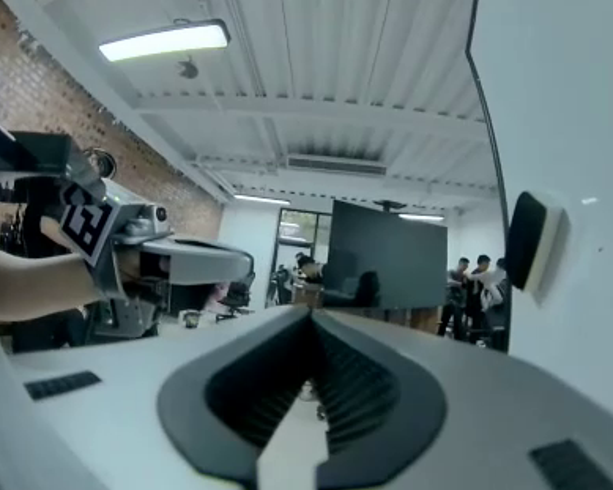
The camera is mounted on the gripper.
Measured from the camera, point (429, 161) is 3.12m away.
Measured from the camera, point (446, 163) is 3.08m away.
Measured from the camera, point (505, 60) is 0.21m away.
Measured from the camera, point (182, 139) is 3.39m away.
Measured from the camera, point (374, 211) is 1.68m away.
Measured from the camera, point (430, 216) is 4.11m away.
